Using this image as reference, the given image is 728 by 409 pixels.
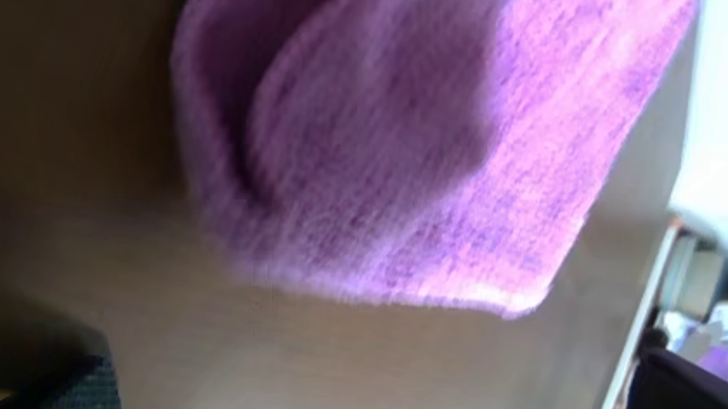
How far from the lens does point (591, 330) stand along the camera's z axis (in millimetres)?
642

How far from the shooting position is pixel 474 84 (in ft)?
0.36

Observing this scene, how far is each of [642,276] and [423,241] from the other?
93.7 cm

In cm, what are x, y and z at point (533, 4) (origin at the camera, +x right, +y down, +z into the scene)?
(3.4, -4.0, 11.1)

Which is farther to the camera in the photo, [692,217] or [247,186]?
[692,217]

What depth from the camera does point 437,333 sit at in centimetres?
23.4

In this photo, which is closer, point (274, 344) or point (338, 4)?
point (338, 4)

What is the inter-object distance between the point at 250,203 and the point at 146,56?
0.092 ft

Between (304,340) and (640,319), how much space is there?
1.28 m

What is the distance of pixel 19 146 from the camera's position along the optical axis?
0.07 meters

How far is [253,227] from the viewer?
93 mm

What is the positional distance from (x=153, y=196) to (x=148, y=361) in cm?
3.4

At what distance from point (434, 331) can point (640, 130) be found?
0.35 metres

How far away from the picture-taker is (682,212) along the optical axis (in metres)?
1.24

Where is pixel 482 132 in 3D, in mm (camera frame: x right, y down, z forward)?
(25, -15, 119)

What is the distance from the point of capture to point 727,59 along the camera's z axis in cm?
67.9

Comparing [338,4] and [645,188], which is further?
[645,188]

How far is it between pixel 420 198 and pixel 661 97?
19.73 inches

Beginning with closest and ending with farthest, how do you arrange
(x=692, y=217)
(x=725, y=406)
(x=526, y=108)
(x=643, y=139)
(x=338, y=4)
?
(x=725, y=406), (x=338, y=4), (x=526, y=108), (x=643, y=139), (x=692, y=217)

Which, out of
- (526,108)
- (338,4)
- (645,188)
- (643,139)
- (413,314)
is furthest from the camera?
(645,188)

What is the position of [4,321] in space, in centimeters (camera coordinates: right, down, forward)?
(-5.2, 1.7, 8.2)

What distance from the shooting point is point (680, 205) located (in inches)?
47.01

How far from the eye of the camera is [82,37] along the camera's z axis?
77 mm
